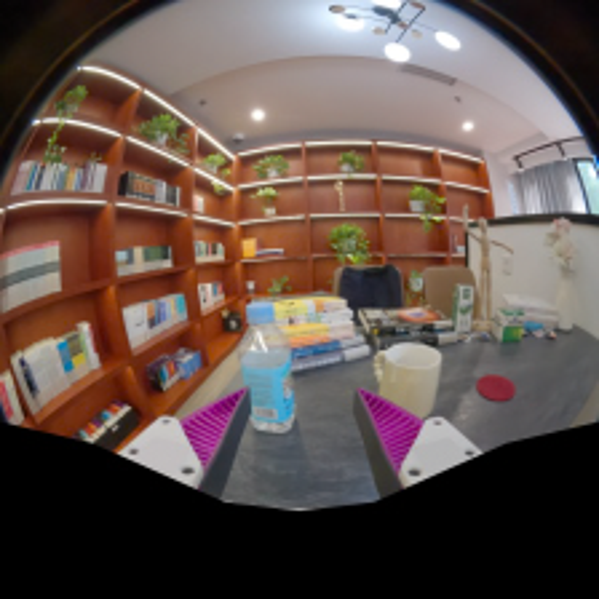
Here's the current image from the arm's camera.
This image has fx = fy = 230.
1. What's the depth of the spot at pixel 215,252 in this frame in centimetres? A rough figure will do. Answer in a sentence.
The spot at pixel 215,252 sits about 241cm away.
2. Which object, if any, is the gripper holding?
The gripper isn't holding anything.
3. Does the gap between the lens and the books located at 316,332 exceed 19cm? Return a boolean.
True
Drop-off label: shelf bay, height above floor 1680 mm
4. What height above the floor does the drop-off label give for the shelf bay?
The label gives a height of 1680 mm.
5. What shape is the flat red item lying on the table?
Roughly round
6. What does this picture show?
A gripper with purple ridged pads faces a dark table holding a bottle, a mug and stacks of books, in a room lined with wooden shelves of books and plants.
